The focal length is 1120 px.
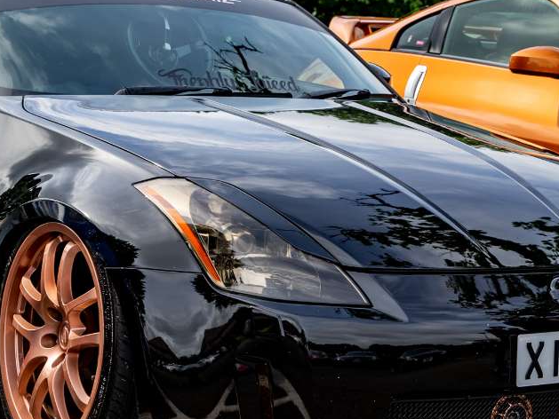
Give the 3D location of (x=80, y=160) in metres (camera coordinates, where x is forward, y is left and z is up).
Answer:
(2.76, 0.50, 0.12)

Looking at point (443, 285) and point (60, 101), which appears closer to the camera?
point (443, 285)

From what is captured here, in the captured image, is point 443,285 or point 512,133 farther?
point 512,133

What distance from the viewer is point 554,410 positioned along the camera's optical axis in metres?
2.52

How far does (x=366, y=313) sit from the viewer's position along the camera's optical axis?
237cm

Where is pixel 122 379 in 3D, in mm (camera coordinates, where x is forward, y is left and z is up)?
(2483, 351, -380)

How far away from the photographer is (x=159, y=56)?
3.61 metres

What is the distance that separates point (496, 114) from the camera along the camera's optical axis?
5.37 m

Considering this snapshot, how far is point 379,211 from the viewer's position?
8.63ft

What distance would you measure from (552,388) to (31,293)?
128cm

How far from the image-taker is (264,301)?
7.74 feet

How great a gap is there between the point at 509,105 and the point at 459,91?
16.9 inches

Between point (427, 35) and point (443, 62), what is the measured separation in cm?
33

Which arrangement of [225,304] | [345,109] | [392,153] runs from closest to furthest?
[225,304], [392,153], [345,109]

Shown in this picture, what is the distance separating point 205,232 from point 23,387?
737mm

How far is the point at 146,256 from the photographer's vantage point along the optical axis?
2.48 m

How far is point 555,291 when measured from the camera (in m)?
2.56

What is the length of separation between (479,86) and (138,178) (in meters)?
3.28

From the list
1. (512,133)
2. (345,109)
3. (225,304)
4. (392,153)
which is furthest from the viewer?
(512,133)

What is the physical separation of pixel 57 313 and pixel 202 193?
540 millimetres

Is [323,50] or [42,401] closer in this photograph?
[42,401]

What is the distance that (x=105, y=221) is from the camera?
258cm

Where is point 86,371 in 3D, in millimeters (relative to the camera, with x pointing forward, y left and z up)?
(2725, 473, -398)
